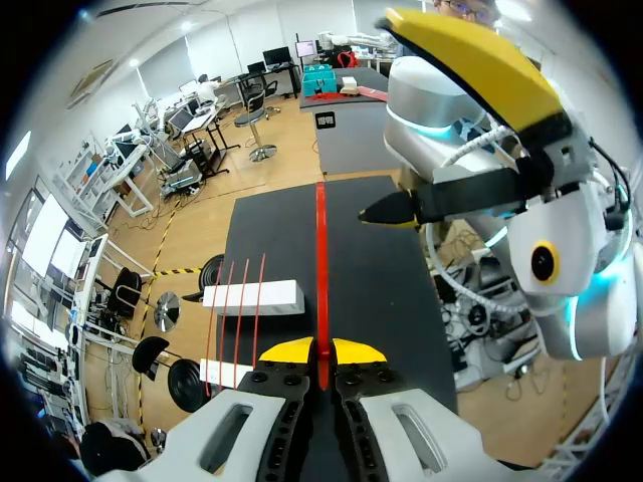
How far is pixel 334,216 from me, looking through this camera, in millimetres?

765 mm.

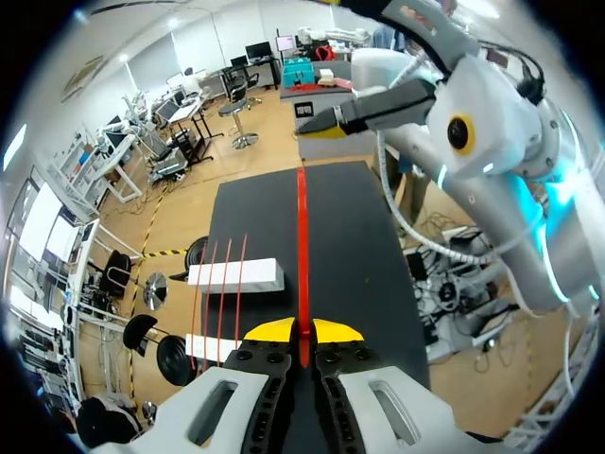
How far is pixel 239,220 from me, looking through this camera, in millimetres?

743 mm.

